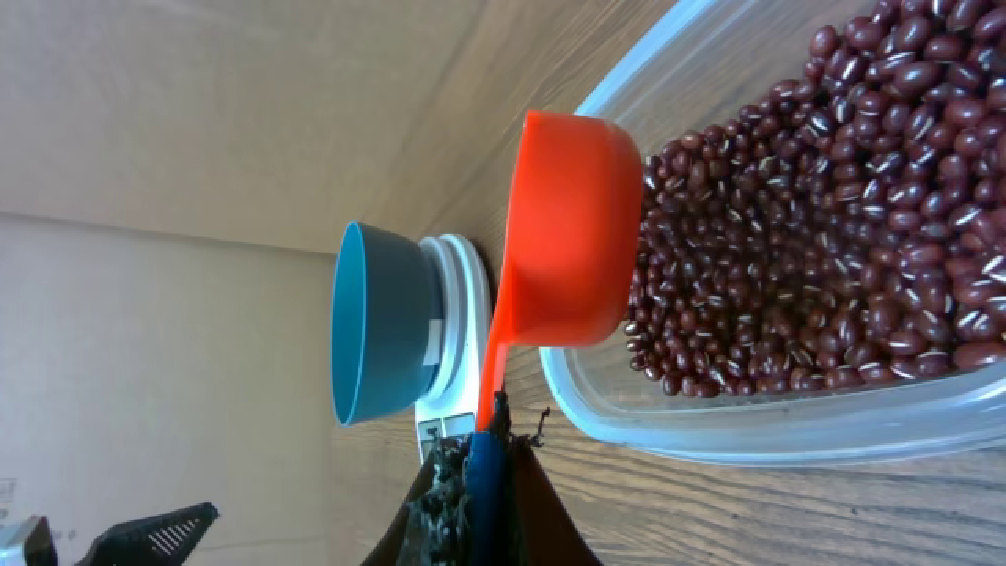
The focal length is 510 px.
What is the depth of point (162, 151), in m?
0.72
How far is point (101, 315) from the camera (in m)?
0.98
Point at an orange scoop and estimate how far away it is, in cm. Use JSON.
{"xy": [577, 173], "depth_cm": 11.3}
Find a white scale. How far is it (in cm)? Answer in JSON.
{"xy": [448, 403], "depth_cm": 41.8}
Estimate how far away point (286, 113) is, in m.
0.65
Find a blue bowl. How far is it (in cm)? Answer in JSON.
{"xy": [385, 293], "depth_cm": 35.7}
